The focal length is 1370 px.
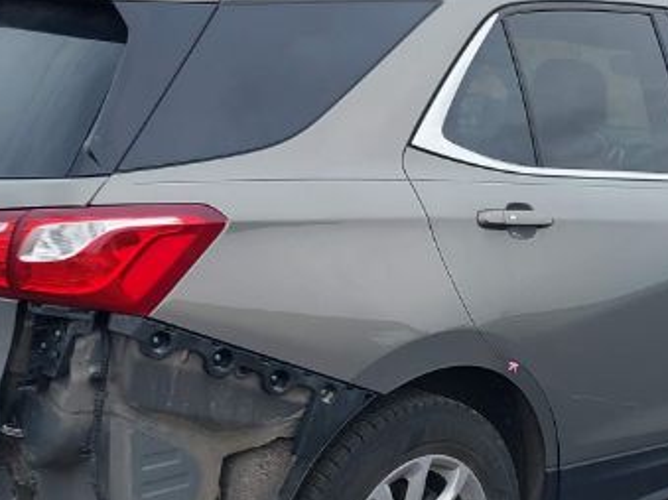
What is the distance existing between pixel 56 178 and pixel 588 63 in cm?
169

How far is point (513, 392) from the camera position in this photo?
11.8 feet

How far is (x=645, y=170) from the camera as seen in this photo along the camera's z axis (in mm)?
3940

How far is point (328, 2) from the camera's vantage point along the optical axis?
3.39 metres

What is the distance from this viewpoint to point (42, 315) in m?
2.91

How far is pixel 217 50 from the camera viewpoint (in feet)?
10.4

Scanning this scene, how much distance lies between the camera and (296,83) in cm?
326

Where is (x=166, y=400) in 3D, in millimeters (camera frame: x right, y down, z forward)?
(-360, 325, 2944)

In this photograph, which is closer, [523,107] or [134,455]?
[134,455]

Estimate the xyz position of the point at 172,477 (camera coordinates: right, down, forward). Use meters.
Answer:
(-0.35, 0.50, 2.99)

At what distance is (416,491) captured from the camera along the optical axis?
11.1ft

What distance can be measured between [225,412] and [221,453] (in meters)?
0.10

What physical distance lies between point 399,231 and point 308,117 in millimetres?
344

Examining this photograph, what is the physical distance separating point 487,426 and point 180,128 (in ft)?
3.70

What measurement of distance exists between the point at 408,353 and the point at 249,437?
444 mm

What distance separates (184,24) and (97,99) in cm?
27

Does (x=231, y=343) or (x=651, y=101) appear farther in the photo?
(x=651, y=101)

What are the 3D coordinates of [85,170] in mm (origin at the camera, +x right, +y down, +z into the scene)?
(-525, -168, 2930)

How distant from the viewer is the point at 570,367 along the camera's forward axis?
3.66 m

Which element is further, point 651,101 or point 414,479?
point 651,101

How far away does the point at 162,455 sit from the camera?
297cm
